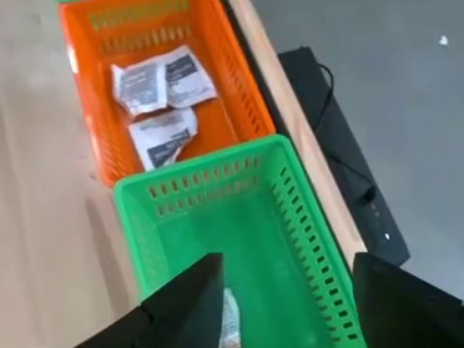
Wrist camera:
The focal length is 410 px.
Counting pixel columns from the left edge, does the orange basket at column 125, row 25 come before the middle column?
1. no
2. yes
2
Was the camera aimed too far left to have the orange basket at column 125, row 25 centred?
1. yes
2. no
2
